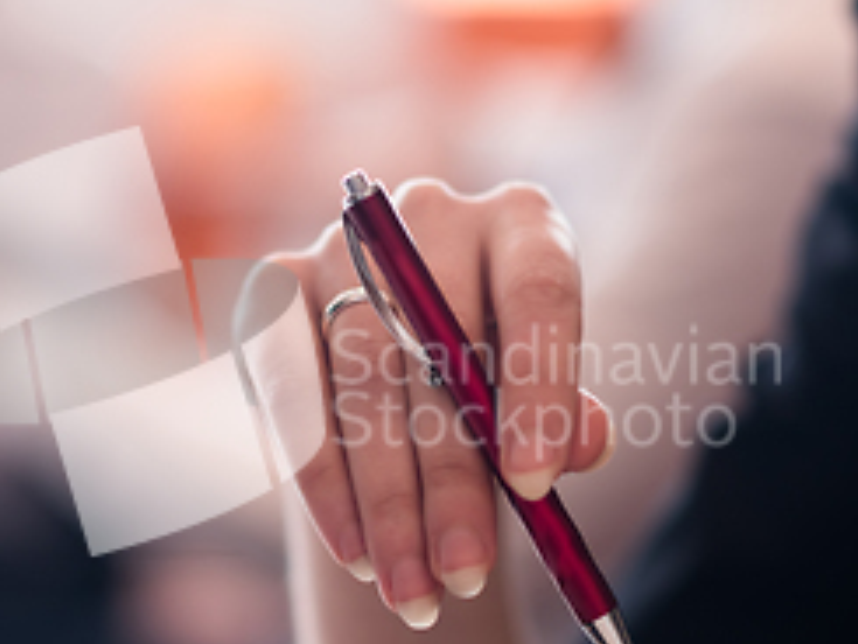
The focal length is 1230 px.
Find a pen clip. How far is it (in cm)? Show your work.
Pixel: (386, 299)
Edges: (348, 201), (432, 383)
Span in the image = sqrt((432 - 348)**2 + (383 - 201)**2) = 200 px
Real span ~ 4.6 cm
Depth = focal length * real span / span in the image = 1230 * 4.6 / 200 = 28.3 cm
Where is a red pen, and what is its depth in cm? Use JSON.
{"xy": [478, 404], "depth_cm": 27.3}
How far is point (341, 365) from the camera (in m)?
0.298
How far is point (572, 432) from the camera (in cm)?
27.2
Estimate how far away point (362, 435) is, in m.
0.284
